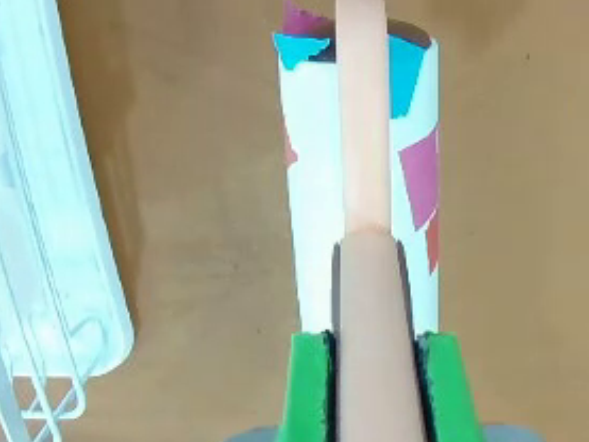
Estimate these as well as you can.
Q: From where this photo was taken, how far away is point column 41, row 281?
(a) 84.2 centimeters
(b) 46.0 centimeters
A: b
Q: Seen from the camera, which is farther off, point column 111, row 400 or point column 479, row 309?
(a) point column 111, row 400
(b) point column 479, row 309
A: a
Q: dist point column 479, row 309 to point column 92, row 421?
(a) 2.9 centimeters
(b) 13.2 centimeters
(c) 6.2 centimeters
(d) 28.4 centimeters
A: d
Q: What's the camera's distance to point column 92, row 421?
(a) 53.0 centimeters
(b) 80.0 centimeters
A: a
Q: At what distance from the camera does point column 277, row 345 appear?
(a) 91.3 centimeters
(b) 177.1 centimeters
(c) 47.1 centimeters
A: c
Q: What is the depth value of point column 264, row 366?
(a) 94.6 centimeters
(b) 48.1 centimeters
A: b
Q: Guess how far point column 317, row 381 is from the lens.
(a) 13.8 centimeters
(b) 8.3 centimeters
A: a
